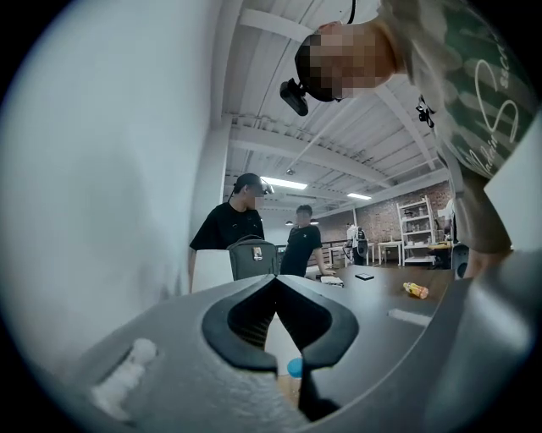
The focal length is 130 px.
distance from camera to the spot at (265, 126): 1882 mm
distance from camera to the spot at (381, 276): 899 mm
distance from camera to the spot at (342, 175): 3448 mm
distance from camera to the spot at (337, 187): 4188 mm
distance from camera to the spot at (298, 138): 2158 mm
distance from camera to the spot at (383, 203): 3875 mm
